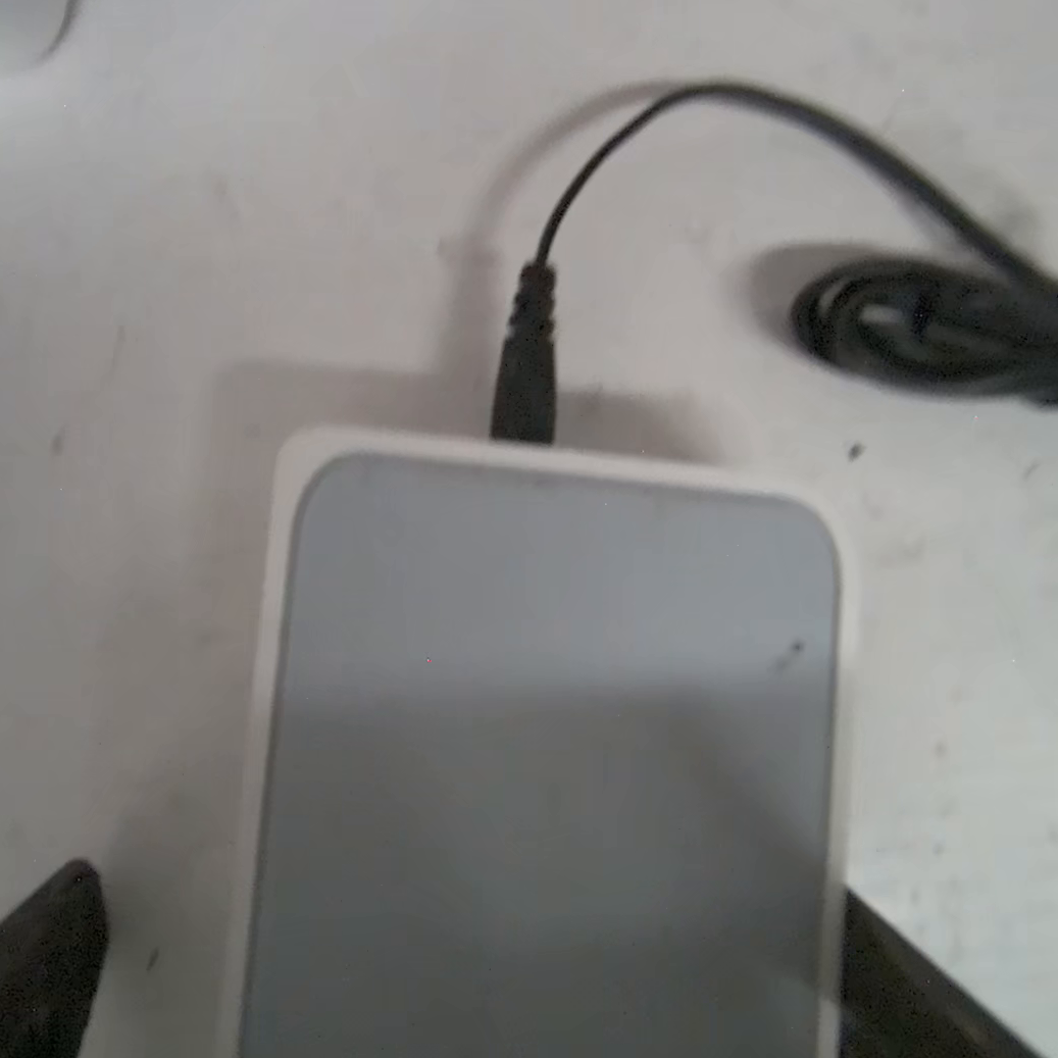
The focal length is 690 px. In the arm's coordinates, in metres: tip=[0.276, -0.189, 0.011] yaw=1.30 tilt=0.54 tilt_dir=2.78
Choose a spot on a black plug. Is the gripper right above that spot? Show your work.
Black plug: at (524, 383)
Spot straight below the gripper: (429, 896)
Gap right in the image ≈ 0.012 m
Gap up in the image ≈ 0.065 m
Image right, in the arm's axes = (cos(yaw), sin(yaw)) = (cos(1.30), sin(1.30)) = (0.267, 0.964)
Image up, in the arm's axes = (-sin(yaw), cos(yaw)) = (-0.964, 0.267)
Move = gap right × image right + gap up × image up = 0.012 × (0.267, 0.964) + 0.065 × (-0.964, 0.267) = (-0.059, 0.029) m
Goal = tip + move = (0.276, -0.189) + (-0.059, 0.029) = (0.217, -0.160) m
Length of the move = √((-0.059)² + 0.029²) = 0.066 m
Lined up (within 0.02 m)? 0.066 ≥ 0.02, so no
